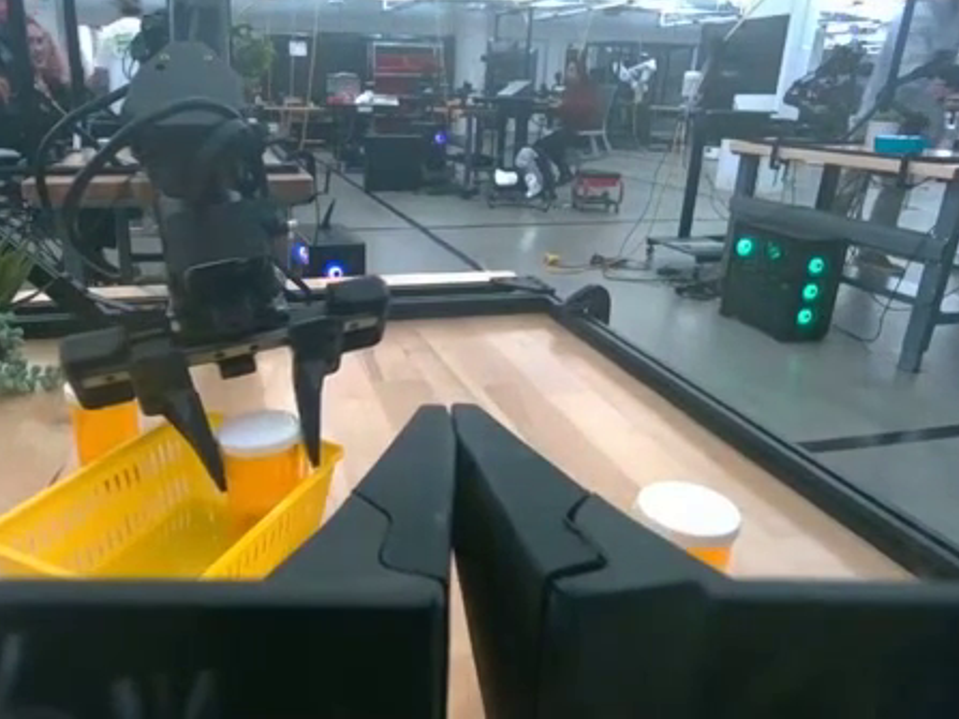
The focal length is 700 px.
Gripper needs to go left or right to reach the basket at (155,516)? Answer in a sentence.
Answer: The side of the gripper that the basket at (155,516) is on is the left.
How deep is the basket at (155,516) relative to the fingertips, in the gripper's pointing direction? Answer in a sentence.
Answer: Along the tool axis, the basket at (155,516) sits beyond the tool tip by 9.2 inches.
